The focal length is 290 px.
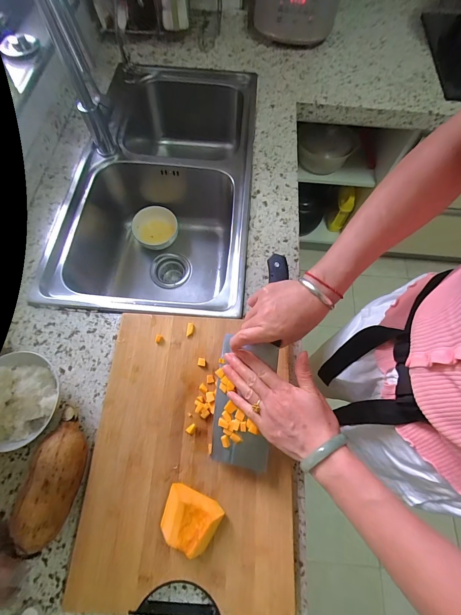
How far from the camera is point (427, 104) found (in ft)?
2.591

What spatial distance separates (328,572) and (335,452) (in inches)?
41.70

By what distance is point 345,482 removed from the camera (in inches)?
11.96

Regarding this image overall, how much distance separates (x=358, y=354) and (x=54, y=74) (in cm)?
91.2

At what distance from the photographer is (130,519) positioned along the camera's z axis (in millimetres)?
396

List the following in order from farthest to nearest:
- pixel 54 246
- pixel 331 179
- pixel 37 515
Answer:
pixel 331 179 > pixel 54 246 > pixel 37 515

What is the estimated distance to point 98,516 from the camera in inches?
15.61

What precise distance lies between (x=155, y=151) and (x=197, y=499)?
98.2cm

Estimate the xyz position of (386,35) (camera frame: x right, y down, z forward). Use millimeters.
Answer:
(500, -872, 919)

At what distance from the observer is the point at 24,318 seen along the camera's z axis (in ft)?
1.712

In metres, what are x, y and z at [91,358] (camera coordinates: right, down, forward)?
(-0.241, 0.088, 0.497)

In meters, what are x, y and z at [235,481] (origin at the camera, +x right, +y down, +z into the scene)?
(0.008, 0.251, 0.414)

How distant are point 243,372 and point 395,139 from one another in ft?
3.578

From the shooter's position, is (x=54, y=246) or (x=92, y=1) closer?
(x=54, y=246)

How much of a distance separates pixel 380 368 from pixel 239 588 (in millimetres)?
340

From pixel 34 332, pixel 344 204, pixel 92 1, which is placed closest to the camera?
pixel 34 332

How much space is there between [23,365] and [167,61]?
0.902 m

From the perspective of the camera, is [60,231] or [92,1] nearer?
[60,231]

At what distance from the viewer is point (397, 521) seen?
274 mm

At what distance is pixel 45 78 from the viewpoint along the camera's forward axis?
2.202 ft

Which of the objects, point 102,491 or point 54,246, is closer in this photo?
point 102,491

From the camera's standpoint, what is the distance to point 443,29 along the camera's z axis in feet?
3.057

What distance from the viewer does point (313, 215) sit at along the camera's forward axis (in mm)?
1314
